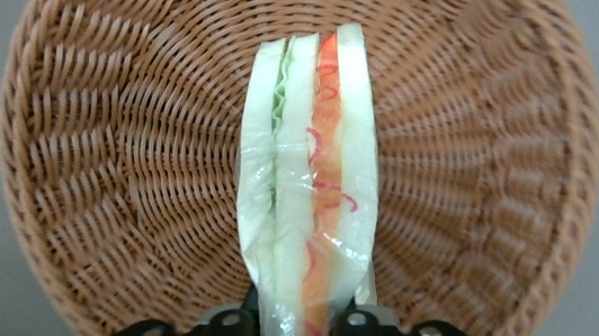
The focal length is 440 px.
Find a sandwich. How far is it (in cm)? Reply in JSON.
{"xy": [310, 208], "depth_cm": 13.9}
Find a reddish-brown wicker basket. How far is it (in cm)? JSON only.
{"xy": [123, 152], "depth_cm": 25.6}
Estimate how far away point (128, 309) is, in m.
0.24
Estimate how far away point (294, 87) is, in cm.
15.7
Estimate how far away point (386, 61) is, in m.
0.24
